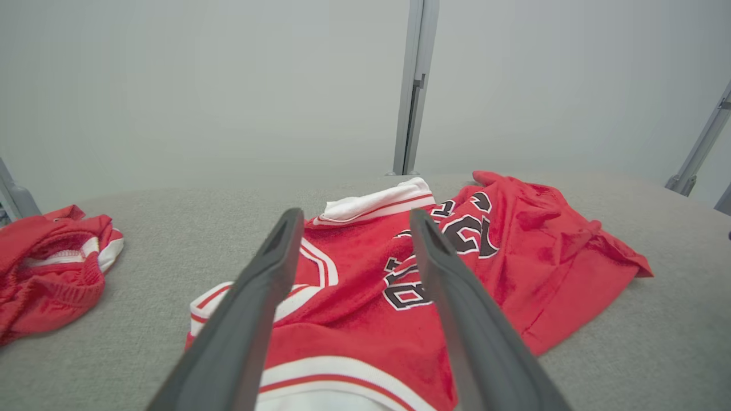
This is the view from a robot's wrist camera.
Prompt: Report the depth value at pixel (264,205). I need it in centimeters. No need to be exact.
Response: 39

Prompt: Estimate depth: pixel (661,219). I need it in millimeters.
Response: 378

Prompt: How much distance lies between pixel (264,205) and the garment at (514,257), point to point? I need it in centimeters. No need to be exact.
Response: 31

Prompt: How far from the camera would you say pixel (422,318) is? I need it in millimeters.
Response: 219

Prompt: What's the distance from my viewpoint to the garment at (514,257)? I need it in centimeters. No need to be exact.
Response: 27

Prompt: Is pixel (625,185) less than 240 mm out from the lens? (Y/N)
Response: N

